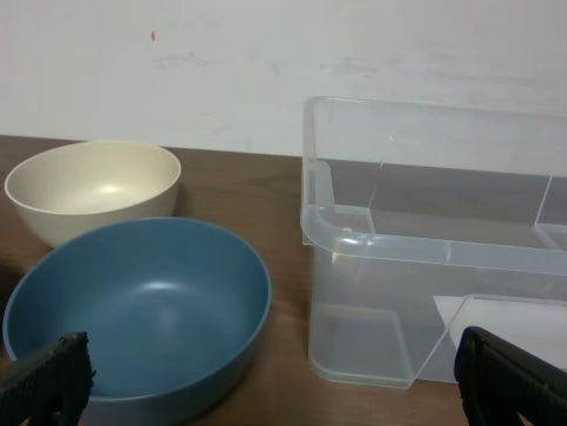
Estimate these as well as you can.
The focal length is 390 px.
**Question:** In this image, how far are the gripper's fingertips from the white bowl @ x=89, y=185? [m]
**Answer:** About 0.423 m.

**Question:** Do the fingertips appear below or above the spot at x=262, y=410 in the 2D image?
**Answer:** Above.

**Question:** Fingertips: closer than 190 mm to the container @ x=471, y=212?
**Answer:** No.

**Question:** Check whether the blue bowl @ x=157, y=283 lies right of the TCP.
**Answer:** No.

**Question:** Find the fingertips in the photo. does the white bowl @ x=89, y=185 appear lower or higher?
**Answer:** Higher.

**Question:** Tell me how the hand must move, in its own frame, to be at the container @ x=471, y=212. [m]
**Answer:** Right 0.239 m / down 0.121 m / forward 0.329 m.

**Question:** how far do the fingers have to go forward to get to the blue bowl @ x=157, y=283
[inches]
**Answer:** About 8.1 in.

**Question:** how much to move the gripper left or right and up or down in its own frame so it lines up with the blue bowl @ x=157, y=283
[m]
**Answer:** Left 0.094 m / down 0.131 m.

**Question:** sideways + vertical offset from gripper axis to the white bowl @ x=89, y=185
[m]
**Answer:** Left 0.211 m / down 0.098 m.

